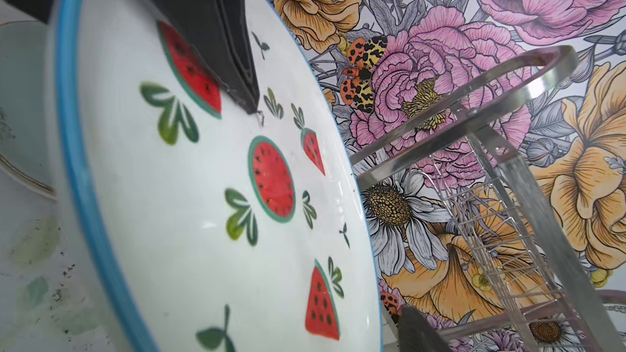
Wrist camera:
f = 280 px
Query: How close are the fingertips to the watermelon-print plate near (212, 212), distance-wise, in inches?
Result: 1.9 inches
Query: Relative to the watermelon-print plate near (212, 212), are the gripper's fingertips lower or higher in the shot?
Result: lower
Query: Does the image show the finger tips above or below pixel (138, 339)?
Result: above
